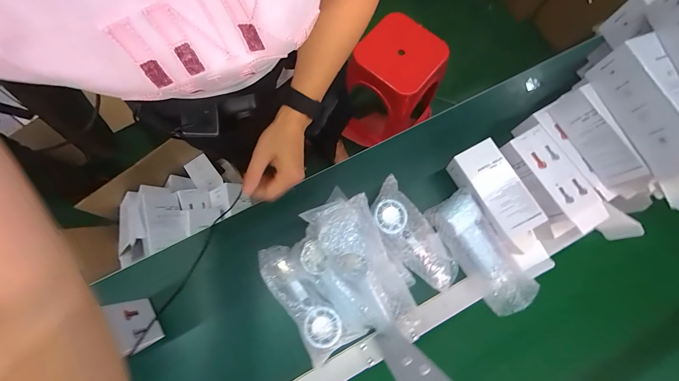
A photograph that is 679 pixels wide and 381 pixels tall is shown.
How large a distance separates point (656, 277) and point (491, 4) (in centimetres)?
151.1

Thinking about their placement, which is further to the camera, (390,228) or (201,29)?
(390,228)

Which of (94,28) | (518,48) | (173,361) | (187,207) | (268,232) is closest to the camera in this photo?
(94,28)

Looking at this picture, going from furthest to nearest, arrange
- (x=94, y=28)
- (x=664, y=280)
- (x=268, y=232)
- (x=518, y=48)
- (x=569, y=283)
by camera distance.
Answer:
(x=518, y=48) → (x=569, y=283) → (x=664, y=280) → (x=268, y=232) → (x=94, y=28)

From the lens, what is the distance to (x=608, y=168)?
18.88 inches

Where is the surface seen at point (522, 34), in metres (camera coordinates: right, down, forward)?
(0.939, -0.801, 1.488)

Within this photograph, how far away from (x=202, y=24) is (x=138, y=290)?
0.440 m

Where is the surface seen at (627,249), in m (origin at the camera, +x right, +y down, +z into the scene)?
(0.907, 0.187, 0.918)

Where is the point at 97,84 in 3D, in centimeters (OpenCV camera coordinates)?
(-16.7, -7.3, 20.1)

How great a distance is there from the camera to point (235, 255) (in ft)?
1.912

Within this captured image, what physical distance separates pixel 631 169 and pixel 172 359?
781mm

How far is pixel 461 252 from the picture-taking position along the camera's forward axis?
0.506 metres

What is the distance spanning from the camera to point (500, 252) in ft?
1.616

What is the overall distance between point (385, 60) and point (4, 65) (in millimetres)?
990

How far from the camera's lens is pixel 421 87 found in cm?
100.1

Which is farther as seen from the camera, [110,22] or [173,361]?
[173,361]

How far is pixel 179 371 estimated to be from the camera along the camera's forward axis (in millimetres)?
464

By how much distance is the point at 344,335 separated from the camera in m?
0.433

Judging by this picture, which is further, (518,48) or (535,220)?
(518,48)

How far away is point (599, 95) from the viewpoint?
0.457m

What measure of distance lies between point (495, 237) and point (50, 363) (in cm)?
56.2

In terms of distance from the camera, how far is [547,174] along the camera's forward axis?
503 millimetres

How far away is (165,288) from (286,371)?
0.258 meters
